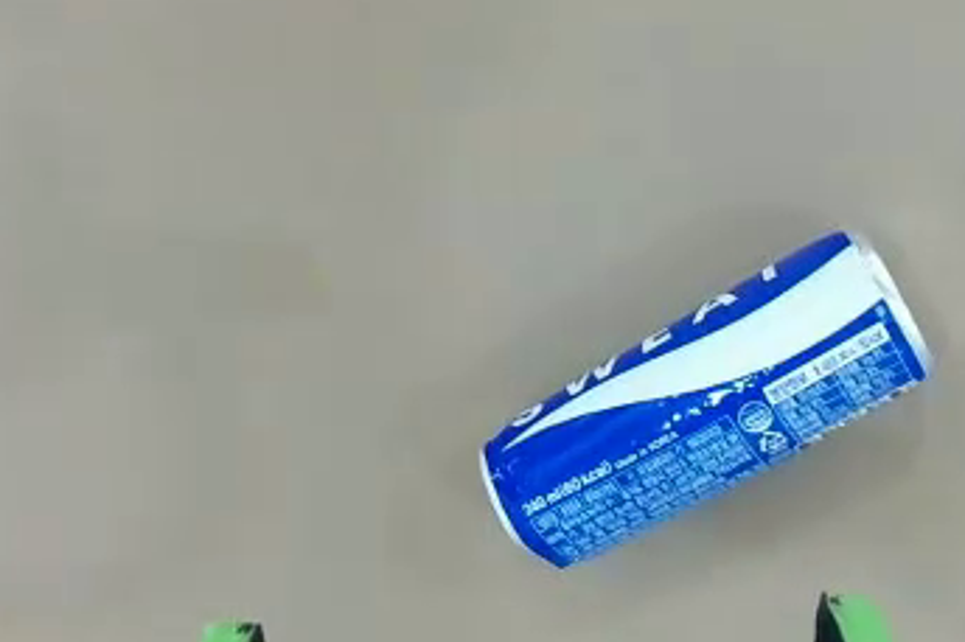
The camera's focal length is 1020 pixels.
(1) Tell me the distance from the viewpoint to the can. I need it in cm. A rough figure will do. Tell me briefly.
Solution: From the lens, the can is about 26cm away.
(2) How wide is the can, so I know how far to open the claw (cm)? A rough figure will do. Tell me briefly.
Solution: Side to side, the width of the can is about 5cm.
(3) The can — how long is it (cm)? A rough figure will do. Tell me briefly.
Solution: Based on the photo, the length of the can is estimated at 13cm.
